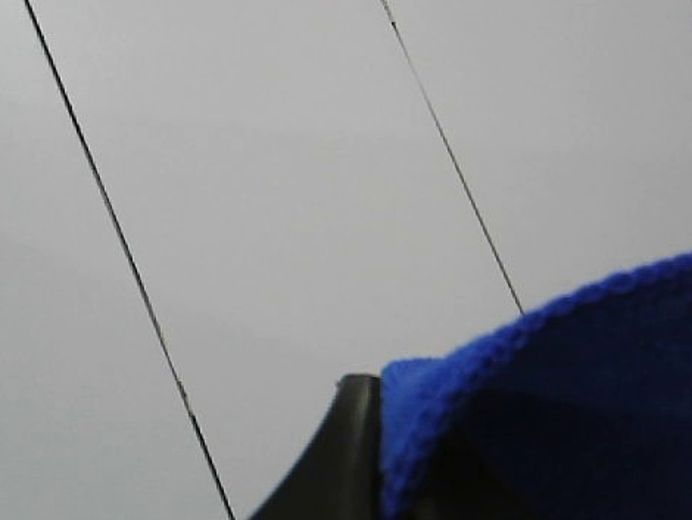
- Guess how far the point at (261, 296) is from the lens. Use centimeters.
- 86.2 centimeters from the camera.
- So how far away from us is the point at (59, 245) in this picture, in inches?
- Looks like 33.1 inches.
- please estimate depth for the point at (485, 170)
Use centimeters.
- Estimated at 92.0 centimeters.
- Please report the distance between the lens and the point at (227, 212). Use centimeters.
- About 87.3 centimeters from the camera.
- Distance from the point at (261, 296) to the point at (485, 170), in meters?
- 0.325 meters
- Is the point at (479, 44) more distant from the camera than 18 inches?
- Yes
